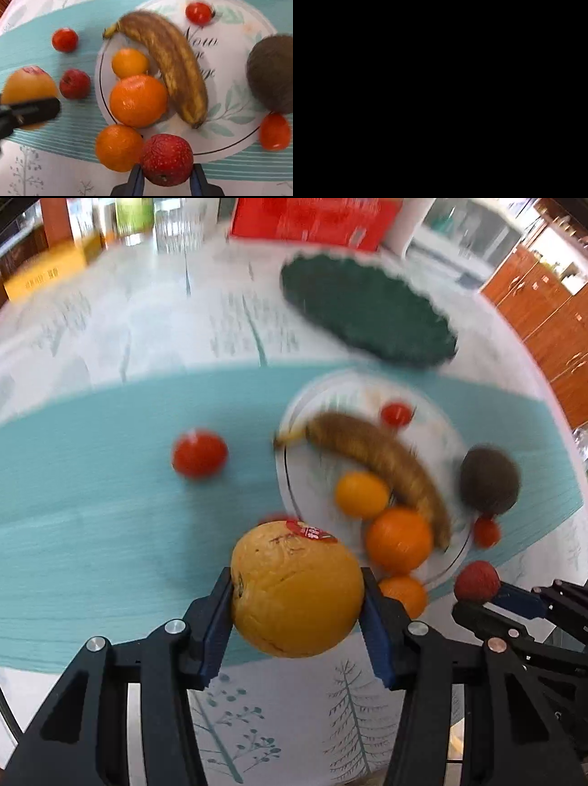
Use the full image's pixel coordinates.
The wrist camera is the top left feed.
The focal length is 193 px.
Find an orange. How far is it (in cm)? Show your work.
Pixel: (119, 148)
Edges: (113, 171), (123, 125)
Apparent size = sqrt((123 - 113)**2 + (171 - 125)**2) = 47 px
Actual size ~ 3.7 cm
Depth = focal length * actual size / apparent size = 193 * 3.7 / 47 = 15.2 cm
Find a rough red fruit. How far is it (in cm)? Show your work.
Pixel: (168, 159)
Edges: (162, 186), (172, 134)
Apparent size = sqrt((172 - 162)**2 + (186 - 134)**2) = 53 px
Actual size ~ 3.1 cm
Depth = focal length * actual size / apparent size = 193 * 3.1 / 53 = 11.3 cm
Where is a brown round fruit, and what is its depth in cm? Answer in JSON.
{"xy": [283, 73], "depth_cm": 10.6}
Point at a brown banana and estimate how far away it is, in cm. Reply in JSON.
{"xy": [166, 62], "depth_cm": 15.2}
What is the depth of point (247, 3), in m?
0.187
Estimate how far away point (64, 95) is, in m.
0.176
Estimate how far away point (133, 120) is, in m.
0.146
